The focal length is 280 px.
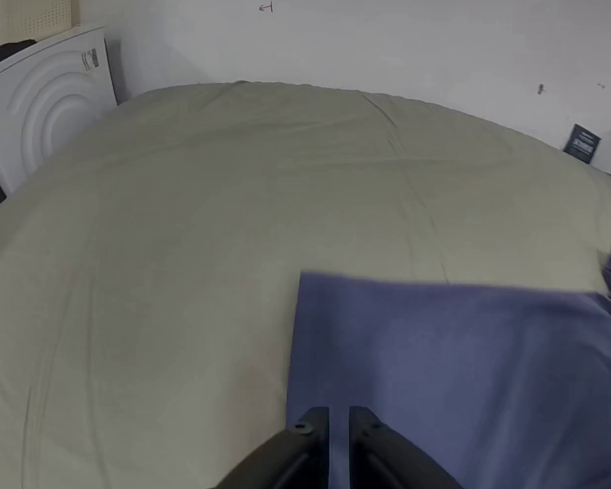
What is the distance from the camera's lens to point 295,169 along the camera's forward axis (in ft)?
1.324

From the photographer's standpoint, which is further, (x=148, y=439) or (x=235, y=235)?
(x=235, y=235)

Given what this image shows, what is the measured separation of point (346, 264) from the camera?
0.867 feet

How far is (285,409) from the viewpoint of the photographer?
0.168m

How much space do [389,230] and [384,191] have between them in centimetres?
8.4

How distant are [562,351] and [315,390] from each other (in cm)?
24.7

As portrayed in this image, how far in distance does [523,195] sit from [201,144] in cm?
58.8

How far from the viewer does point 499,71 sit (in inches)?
27.07

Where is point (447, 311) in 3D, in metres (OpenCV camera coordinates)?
(0.126, 0.057, 0.222)

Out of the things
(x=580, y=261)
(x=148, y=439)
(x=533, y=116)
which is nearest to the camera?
(x=148, y=439)

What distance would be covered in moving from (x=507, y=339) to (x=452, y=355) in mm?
63

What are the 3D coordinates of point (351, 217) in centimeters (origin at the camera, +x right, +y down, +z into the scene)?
(5.2, -3.1, 31.8)

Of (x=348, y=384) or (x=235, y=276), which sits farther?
(x=235, y=276)

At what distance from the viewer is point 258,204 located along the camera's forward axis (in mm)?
338

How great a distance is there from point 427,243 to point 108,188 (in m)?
0.488

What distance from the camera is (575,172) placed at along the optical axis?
1.833 feet

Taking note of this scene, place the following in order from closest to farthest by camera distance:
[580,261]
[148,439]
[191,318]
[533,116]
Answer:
[148,439] → [191,318] → [580,261] → [533,116]

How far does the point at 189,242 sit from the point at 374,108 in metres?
0.621

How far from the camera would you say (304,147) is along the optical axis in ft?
1.532

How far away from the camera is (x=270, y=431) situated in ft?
0.515

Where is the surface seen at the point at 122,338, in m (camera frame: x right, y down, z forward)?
(-0.165, 0.075, 0.207)

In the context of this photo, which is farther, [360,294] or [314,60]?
[314,60]

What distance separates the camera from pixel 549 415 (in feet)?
0.472
